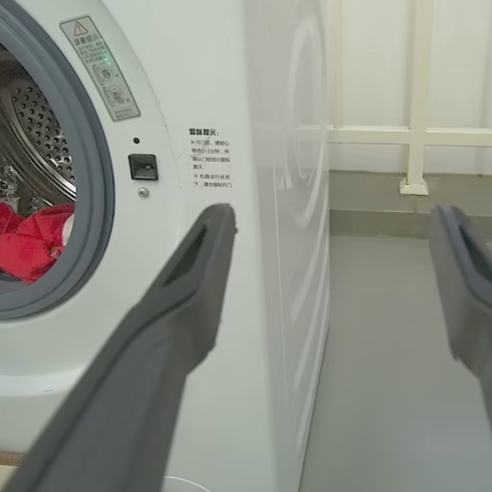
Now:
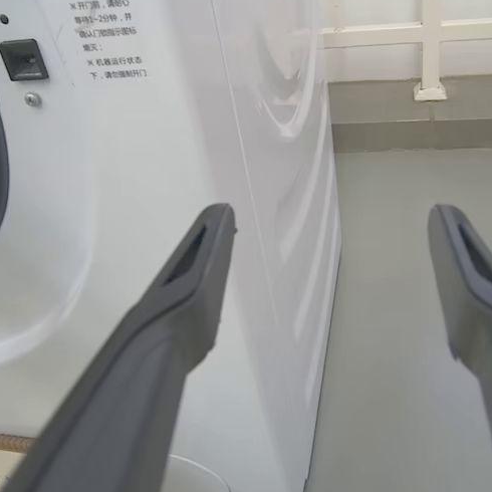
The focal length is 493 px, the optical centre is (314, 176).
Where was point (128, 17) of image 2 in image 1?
[226, 152]
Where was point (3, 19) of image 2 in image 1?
[135, 140]
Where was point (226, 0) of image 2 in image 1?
[278, 135]
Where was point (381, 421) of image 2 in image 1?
[358, 476]
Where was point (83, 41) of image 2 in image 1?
[194, 163]
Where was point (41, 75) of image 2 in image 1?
[153, 178]
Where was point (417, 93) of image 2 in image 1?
[402, 187]
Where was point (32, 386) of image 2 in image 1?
hidden
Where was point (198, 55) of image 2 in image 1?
[262, 175]
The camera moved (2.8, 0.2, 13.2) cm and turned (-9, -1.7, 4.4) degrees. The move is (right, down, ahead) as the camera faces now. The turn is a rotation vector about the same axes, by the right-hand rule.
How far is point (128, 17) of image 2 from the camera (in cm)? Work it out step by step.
Same point in image 1: (226, 152)
Lens distortion: small
Without the rotation = (226, 152) rotated by (9, 1.7, -4.4) degrees = (235, 80)
Disparity in x = 235 - 128 = 107 px
Pixels from centre = 235 - 314 = -79 px
Depth = (focal length * move right - pixels from centre * move ahead) / disparity = (493 * 2.8 - (-79) * 13.2) / 107 = (1380.4 - (-1042.8)) / 107 = 2423.2 / 107 = 22.6 cm
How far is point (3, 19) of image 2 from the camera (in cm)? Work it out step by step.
Same point in image 1: (135, 140)
Lens distortion: small
Without the rotation = (135, 140) rotated by (9, 1.7, -4.4) degrees = (142, 75)
Disparity in x = 142 - 3 = 139 px
Pixels from centre = 142 - 314 = -172 px
Depth = (focal length * move right - pixels from centre * move ahead) / disparity = (493 * 2.8 - (-172) * 13.2) / 139 = (1380.4 - (-2270.4)) / 139 = 3650.8 / 139 = 26.3 cm
